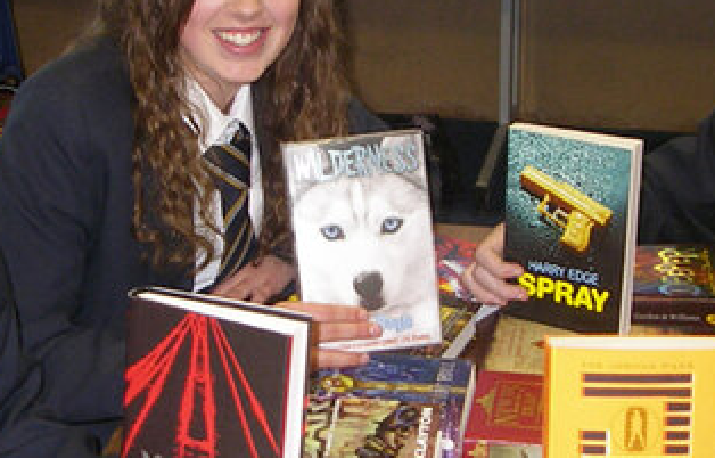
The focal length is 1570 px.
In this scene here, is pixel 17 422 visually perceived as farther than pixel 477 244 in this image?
No

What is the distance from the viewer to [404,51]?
472 centimetres

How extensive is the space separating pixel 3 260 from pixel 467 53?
10.0ft

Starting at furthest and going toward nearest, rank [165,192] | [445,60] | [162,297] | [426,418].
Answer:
[445,60], [165,192], [426,418], [162,297]

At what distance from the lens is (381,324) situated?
5.71 ft

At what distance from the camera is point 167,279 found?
6.61ft

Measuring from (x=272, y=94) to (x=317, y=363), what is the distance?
21.2 inches

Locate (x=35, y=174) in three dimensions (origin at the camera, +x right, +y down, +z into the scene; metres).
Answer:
(-0.39, -0.07, 1.92)

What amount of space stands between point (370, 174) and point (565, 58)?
301cm

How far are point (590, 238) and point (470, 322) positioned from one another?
0.69 feet

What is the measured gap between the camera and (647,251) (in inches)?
80.6

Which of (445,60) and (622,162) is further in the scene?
(445,60)

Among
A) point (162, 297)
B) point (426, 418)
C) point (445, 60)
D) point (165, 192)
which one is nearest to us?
point (162, 297)

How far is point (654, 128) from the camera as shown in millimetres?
4651

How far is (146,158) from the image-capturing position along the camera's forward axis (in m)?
1.96

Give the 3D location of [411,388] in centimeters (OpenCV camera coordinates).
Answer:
(6, 17, 168)

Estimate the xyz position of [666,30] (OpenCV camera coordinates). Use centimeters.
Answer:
(89, -57, 452)

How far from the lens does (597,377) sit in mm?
1293

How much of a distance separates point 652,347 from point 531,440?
1.05 ft

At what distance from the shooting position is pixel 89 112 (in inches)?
76.3

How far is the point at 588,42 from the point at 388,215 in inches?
118

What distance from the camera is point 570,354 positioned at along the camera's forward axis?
4.22ft
